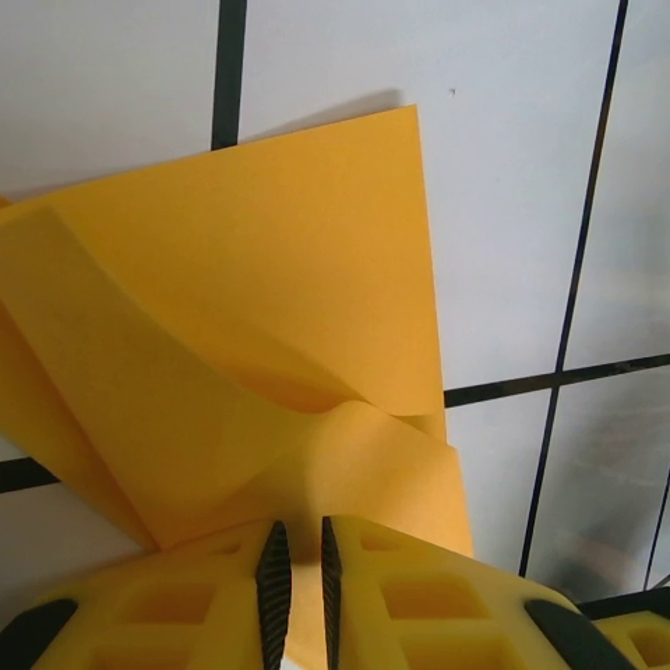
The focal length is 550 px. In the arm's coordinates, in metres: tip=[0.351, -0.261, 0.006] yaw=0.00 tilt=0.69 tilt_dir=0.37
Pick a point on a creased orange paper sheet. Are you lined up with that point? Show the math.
Creased orange paper sheet: at (198, 334)
Going straight down, the gripper lands at: (298, 539)
Gap right in the picture ~ -0.017 m
Gap up in the picture ~ 0.038 m
Picture right, in the arm's axes = (cos(yaw), sin(yaw)) = (cos(0.00), sin(0.00)) = (1.000, 0.000)
Picture up, in the arm's axes = (-sin(yaw), cos(yaw)) = (0.000, 1.000)
Move = gap right * picture right + gap up * picture up = -0.017 * (1.000, 0.000) + 0.038 * (0.000, 1.000) = (-0.017, 0.038) m
Target = tip + move = (0.351, -0.261) + (-0.017, 0.038) = (0.334, -0.223) m
Length of the move = sqrt((-0.017)**2 + 0.038**2) = 0.042 m
Lined up (within 0.02 m)? 0.042 >= 0.02, so no
